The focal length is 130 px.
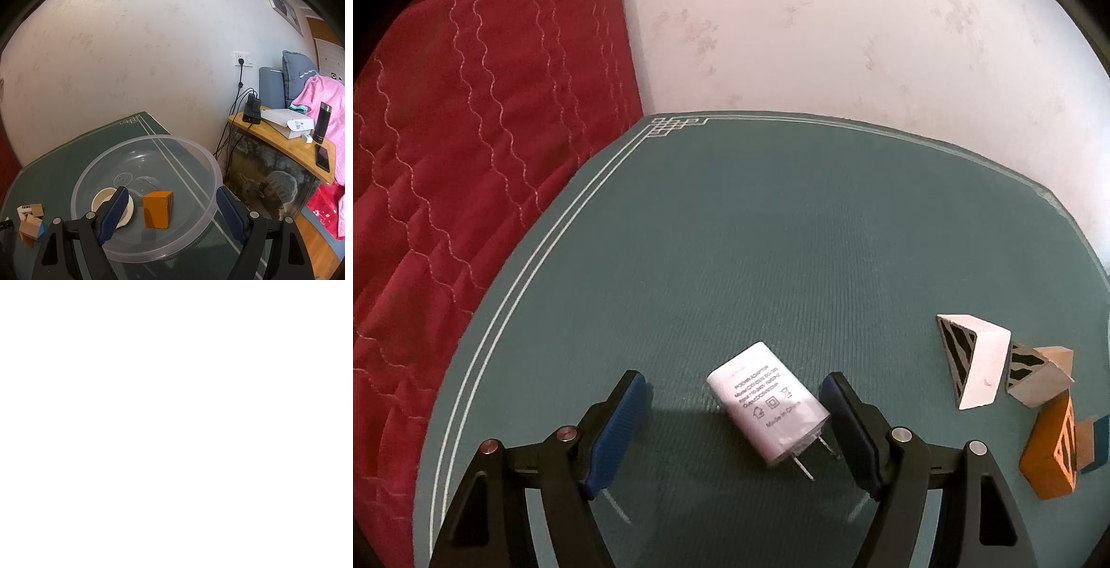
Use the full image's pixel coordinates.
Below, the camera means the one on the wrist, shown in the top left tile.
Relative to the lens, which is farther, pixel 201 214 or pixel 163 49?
pixel 163 49

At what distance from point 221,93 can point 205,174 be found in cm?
58.8

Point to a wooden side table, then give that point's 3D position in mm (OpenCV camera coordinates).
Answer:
(280, 139), at (430, -48, 407)

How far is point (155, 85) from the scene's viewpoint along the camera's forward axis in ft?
1.641

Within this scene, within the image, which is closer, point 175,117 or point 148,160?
point 148,160

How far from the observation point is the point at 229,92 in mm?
634

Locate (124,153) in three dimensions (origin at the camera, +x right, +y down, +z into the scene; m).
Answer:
(-0.098, 0.005, 0.253)

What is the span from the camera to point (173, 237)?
0.129 m

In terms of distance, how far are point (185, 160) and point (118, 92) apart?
41.5 cm

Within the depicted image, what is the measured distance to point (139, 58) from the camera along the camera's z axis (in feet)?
1.387

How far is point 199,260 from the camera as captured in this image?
0.103 m

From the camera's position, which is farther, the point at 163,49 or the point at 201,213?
the point at 163,49

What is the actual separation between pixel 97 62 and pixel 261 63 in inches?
37.73

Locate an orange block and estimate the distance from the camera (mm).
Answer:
[159,212], 142 mm

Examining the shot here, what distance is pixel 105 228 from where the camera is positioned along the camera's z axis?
6.2cm

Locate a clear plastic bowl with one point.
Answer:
(151, 138)

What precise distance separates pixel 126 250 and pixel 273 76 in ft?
3.416

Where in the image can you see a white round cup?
[100, 200]

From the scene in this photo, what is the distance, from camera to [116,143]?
34.1 cm

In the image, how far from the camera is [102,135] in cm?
40.5

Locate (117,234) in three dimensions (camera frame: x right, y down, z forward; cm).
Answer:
(-7.2, 10.9, 13.7)
